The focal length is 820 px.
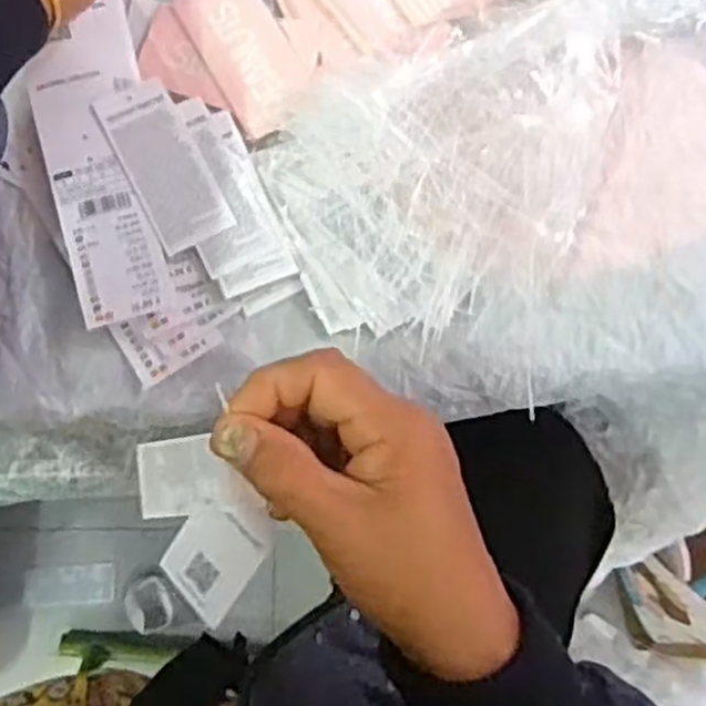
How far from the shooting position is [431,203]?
39.9cm

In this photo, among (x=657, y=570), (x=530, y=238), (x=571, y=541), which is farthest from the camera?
(x=657, y=570)

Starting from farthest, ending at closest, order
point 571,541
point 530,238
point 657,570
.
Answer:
1. point 657,570
2. point 571,541
3. point 530,238

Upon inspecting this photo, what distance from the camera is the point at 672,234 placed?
0.43 meters

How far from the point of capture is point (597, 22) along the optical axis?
0.41 m

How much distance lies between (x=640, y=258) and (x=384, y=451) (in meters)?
0.20

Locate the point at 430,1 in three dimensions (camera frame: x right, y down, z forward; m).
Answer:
(0.042, -0.194, 0.435)

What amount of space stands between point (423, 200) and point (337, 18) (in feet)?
0.40

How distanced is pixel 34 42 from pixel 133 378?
0.541 ft

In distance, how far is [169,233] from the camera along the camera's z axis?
397 millimetres

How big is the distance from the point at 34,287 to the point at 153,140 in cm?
9.6

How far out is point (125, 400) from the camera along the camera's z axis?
401 millimetres

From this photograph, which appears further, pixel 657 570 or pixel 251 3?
pixel 657 570

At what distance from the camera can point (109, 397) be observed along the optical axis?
0.40m

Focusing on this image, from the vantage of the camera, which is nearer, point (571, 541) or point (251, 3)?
point (251, 3)

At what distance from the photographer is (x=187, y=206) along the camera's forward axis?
40.1 cm

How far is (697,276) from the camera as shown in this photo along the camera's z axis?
0.43 m

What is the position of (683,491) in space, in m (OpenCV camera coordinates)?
(0.202, 0.082, 0.544)

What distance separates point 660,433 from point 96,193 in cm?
35.1

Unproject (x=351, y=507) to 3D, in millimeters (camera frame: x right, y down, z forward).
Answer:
(-2, 54, 306)

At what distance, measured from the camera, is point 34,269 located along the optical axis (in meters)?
0.41

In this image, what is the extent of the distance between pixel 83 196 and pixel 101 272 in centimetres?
4.2

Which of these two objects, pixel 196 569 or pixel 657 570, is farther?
pixel 657 570
